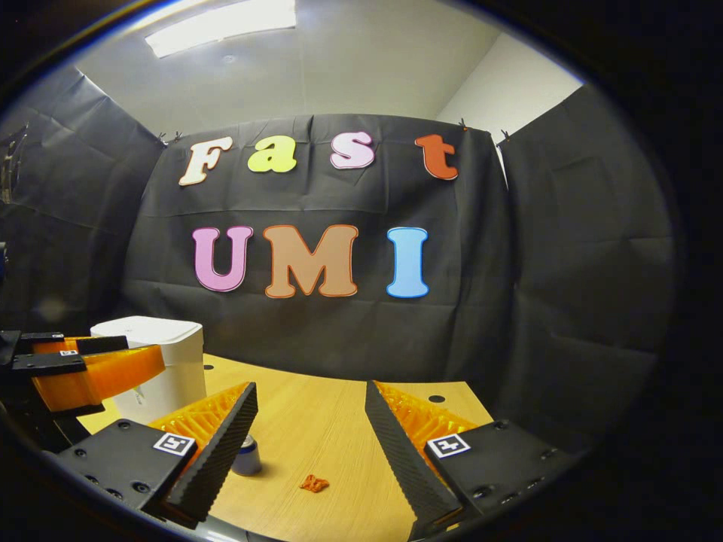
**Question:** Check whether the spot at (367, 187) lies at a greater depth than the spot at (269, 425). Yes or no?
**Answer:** Yes.

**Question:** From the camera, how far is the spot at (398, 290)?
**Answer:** 89.2 centimeters.

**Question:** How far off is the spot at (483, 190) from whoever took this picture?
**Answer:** 91.1 centimeters.

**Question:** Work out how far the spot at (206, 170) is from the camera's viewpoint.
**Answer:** 97.9 centimeters.

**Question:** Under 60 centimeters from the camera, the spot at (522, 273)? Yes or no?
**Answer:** No.

